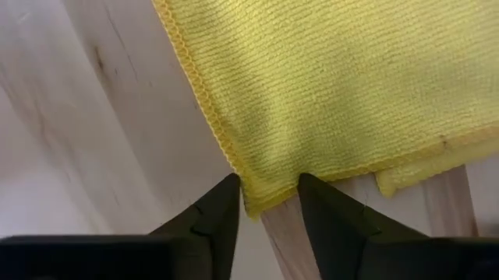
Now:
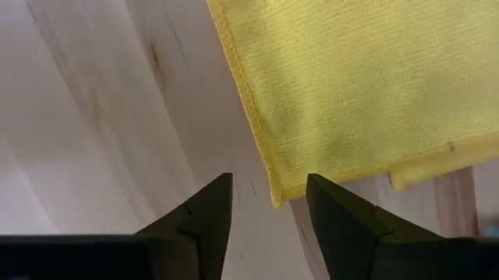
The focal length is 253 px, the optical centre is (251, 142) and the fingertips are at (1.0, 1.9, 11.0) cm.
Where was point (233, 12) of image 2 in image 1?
[179, 1]
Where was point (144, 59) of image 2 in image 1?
[87, 63]
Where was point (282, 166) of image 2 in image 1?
[253, 173]
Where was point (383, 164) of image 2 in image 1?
[366, 163]
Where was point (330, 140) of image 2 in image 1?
[303, 139]
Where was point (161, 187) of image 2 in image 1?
[120, 206]
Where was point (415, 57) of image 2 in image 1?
[390, 39]
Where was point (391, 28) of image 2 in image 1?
[359, 6]
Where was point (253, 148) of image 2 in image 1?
[217, 155]
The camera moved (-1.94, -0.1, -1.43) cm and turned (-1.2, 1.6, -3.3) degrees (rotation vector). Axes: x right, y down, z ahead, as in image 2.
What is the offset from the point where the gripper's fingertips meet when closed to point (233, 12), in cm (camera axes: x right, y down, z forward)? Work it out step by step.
In image 1: (179, 1)
Lens distortion: small
Corrected for the turn = (179, 1) rotated by (1.2, -1.6, 3.3) degrees = (179, -11)
Disparity in x = 179 - 233 = -54 px
Pixels from centre = 179 - 251 = -72 px
Depth = (focal length * move right - pixels from centre * move ahead) / disparity = (253 * (-1.94) - (-72) * (-1.43)) / (-54) = (-490.82 - 102.96) / (-54) = -593.78 / (-54) = 11.0 cm
Right of the camera = (x - centre x) * depth / focal length = (233 - 251) * 11.0 / 253 = -0.8 cm
Down from the camera = (y - centre y) * depth / focal length = (12 - 142) * 11.0 / 253 = -5.7 cm
From the fingertips = (right, down, depth) - fingertips = (-0.8, -5.7, 11.0) - (1.0, 1.9, 11.0) = (-1.8, -7.6, 0.0) cm
If I closed now, would that point be between the fingertips? no
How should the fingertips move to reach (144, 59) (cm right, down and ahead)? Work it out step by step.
In image 1: (87, 63)
Lens distortion: small
Corrected for the turn = (87, 63) rotated by (1.2, -1.6, 3.3) degrees = (81, 46)
Disparity in x = 81 - 144 = -63 px
Pixels from centre = 81 - 251 = -170 px
Depth = (focal length * move right - pixels from centre * move ahead) / disparity = (253 * (-1.94) - (-170) * (-1.43)) / (-63) = (-490.82 - 243.1) / (-63) = -733.92 / (-63) = 11.6 cm
Right of the camera = (x - centre x) * depth / focal length = (144 - 251) * 11.6 / 253 = -4.9 cm
Down from the camera = (y - centre y) * depth / focal length = (59 - 142) * 11.6 / 253 = -3.8 cm
From the fingertips = (right, down, depth) - fingertips = (-4.9, -3.8, 11.6) - (1.0, 1.9, 11.0) = (-5.9, -5.7, 0.6) cm
If I closed now, would that point be between the fingertips? no
